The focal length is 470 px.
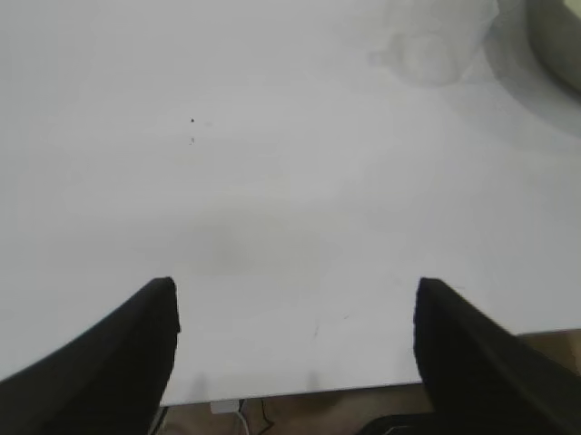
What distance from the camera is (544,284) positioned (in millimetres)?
339

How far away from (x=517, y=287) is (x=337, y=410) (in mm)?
155

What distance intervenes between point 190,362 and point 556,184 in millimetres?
308

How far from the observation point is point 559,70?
397 mm

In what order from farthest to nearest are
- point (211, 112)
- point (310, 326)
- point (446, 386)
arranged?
point (211, 112) > point (310, 326) > point (446, 386)

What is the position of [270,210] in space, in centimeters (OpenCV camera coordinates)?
(-2.0, 0.4, 36.3)

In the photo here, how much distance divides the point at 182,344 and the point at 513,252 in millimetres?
248

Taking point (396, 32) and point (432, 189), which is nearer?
point (432, 189)

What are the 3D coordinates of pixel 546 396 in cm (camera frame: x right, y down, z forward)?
(3.7, 2.8, 6.9)

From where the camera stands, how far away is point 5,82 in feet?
1.357

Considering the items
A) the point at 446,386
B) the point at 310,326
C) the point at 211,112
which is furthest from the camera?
the point at 211,112

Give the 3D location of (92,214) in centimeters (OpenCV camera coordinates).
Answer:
(-15.7, 0.7, 36.2)

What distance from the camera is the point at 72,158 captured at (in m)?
0.382

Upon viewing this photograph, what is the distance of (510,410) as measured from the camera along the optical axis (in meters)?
0.074

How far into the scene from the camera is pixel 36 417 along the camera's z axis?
0.063 metres

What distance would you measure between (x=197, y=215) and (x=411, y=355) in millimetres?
186

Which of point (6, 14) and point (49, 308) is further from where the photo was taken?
point (6, 14)

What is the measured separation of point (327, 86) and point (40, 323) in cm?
29.0

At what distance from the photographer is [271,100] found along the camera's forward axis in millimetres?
406

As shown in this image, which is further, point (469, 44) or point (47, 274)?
point (469, 44)

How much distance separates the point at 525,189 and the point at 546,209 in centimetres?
2.2

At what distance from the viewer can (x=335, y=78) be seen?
1.363 ft

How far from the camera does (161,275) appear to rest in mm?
342
